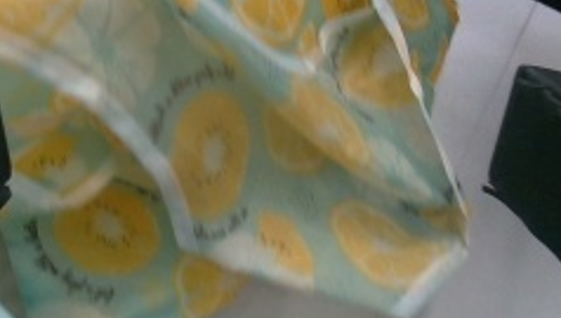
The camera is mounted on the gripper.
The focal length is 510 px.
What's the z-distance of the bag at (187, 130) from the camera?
Around 199 millimetres
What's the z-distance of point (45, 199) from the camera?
Around 194 millimetres
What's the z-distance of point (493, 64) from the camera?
Around 452 millimetres
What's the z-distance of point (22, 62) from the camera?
Around 160 millimetres
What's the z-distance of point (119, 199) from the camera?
Around 222 millimetres
